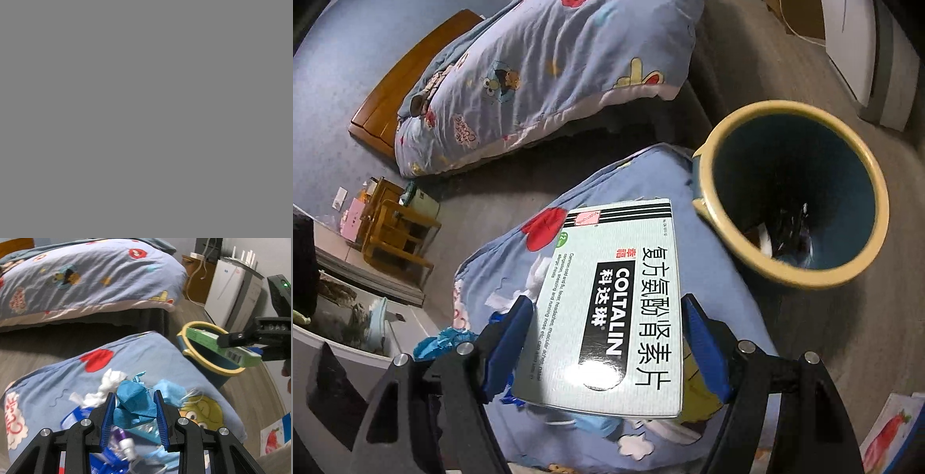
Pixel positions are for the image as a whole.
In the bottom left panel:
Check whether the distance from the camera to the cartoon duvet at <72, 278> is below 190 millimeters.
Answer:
No.
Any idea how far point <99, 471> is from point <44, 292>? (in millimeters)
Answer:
Approx. 702 millimeters.
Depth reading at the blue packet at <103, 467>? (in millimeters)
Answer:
Approx. 163 millimeters.
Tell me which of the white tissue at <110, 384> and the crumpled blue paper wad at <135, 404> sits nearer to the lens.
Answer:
The crumpled blue paper wad.
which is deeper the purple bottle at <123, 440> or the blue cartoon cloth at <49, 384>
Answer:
The blue cartoon cloth.
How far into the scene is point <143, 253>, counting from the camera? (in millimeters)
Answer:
Approx. 448 millimeters.
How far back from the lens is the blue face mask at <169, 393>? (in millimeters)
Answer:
Approx. 273 millimeters.
